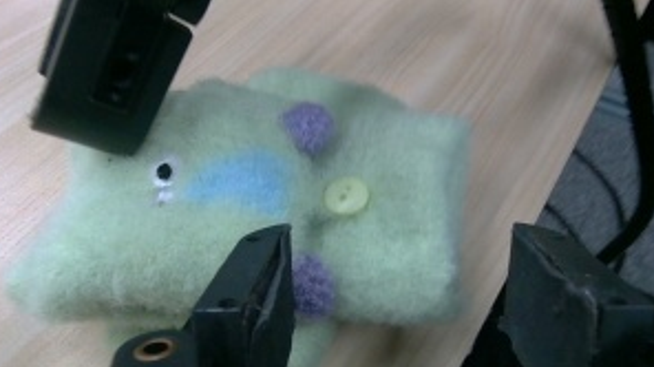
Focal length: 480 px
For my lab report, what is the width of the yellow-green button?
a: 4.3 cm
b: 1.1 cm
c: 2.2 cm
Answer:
b
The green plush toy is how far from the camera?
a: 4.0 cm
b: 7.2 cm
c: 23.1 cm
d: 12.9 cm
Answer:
d
